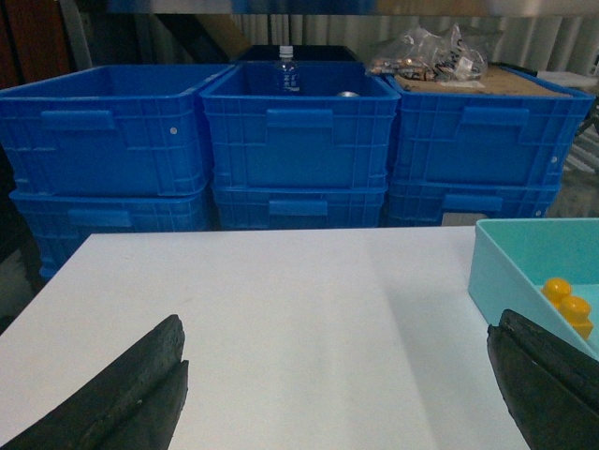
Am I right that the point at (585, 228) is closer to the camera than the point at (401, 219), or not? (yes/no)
yes

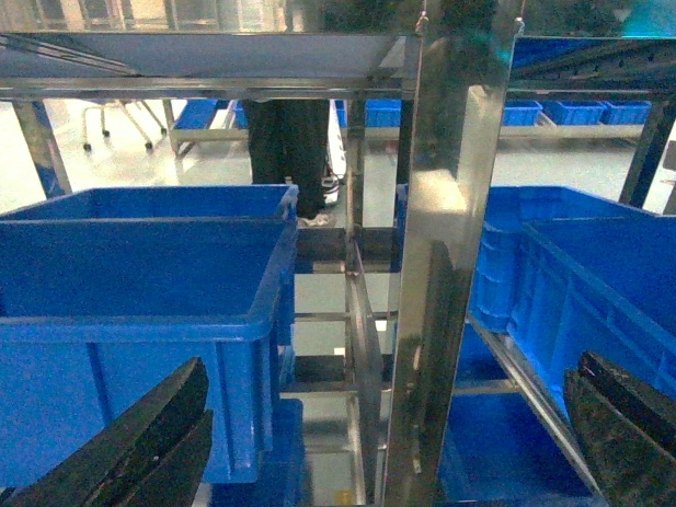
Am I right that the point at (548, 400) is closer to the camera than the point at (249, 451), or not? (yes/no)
no

